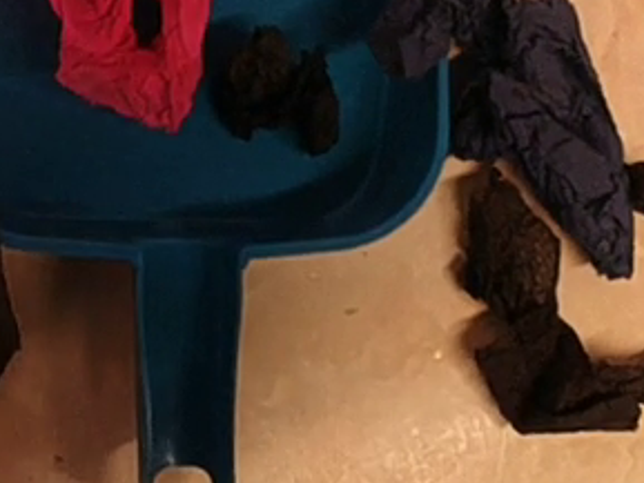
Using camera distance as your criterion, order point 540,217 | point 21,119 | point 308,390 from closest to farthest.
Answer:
1. point 21,119
2. point 308,390
3. point 540,217

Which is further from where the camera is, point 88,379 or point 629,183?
point 629,183

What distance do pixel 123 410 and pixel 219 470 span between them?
1.05 inches

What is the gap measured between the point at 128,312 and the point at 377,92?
3.04 inches

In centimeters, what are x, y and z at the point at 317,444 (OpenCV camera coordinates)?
(-0.1, 4.8, 18.1)

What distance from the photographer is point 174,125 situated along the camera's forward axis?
159mm

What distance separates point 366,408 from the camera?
7.32 inches

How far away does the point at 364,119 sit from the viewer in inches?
7.22

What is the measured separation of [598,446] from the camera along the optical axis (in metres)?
0.21

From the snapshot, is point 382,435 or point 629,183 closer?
point 382,435

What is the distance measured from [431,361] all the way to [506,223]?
1.56 inches

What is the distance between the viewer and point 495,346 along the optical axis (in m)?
0.19

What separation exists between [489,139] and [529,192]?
0.03 m

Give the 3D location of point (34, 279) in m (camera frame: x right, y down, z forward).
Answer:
(-0.062, 0.008, 0.161)

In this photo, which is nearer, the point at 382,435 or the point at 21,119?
the point at 21,119

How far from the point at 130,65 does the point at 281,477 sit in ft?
0.32

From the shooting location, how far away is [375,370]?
0.614ft

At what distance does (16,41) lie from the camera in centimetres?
15.5

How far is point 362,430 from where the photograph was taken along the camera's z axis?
0.18m

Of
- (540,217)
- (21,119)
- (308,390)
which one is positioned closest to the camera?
(21,119)

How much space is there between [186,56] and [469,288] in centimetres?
9.1

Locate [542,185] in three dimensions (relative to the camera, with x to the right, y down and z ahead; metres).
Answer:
(0.055, -0.014, 0.190)

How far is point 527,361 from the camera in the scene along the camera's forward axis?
0.19 metres
